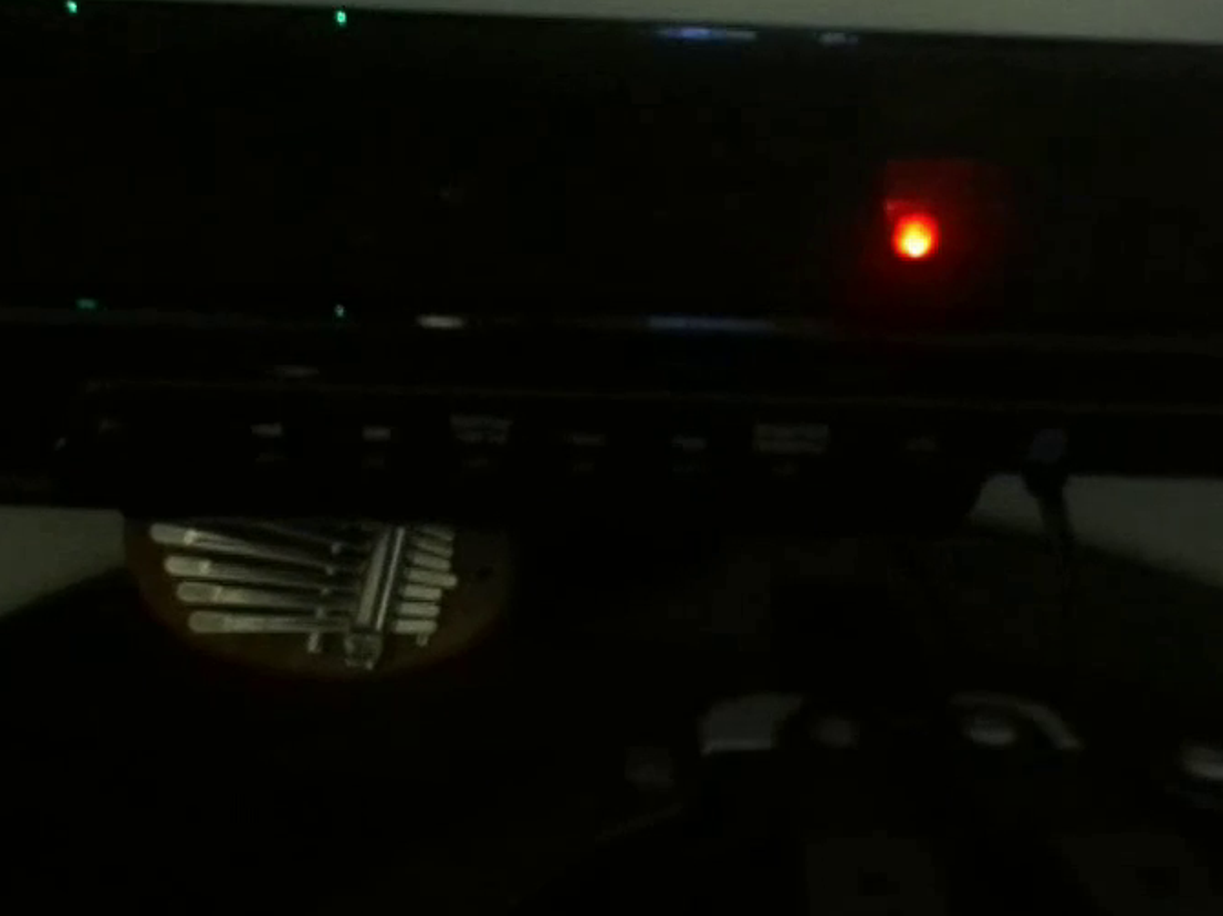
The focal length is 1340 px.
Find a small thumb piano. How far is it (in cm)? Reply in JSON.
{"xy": [322, 593], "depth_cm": 23.9}
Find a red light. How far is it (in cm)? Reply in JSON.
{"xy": [915, 238], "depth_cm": 16.6}
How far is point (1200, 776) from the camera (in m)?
0.12
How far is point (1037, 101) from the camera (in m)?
0.18
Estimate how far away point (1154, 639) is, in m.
0.26
